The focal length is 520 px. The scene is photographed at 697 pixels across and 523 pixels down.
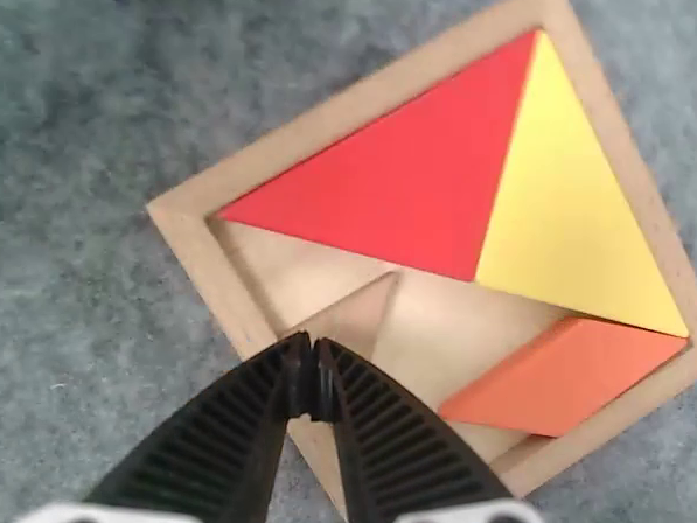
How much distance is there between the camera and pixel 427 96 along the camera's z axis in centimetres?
13.9

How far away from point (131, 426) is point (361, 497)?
0.084 meters

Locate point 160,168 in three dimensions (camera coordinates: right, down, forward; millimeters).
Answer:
(-49, -24, 137)

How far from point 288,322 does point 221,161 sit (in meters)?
0.046

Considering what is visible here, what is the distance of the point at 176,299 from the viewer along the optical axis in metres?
0.140

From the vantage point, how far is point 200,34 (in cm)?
13.6

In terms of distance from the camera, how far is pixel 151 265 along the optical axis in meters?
0.139

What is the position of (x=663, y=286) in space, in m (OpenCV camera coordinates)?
(0.091, 0.007, 0.152)

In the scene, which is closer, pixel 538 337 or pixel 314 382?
pixel 314 382

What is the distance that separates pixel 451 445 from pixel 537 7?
4.57 inches

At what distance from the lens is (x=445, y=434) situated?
9.2 centimetres

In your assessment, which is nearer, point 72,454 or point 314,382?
point 314,382

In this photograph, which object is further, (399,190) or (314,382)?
(399,190)

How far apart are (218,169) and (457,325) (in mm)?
77

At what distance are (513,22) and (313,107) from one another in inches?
2.26

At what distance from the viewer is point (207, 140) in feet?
0.454

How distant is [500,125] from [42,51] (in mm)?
118

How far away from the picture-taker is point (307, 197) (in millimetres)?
136

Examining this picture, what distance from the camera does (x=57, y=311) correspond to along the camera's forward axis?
0.448ft

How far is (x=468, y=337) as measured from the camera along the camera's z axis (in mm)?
150

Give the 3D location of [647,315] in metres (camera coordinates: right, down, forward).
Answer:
(0.086, 0.016, 0.152)
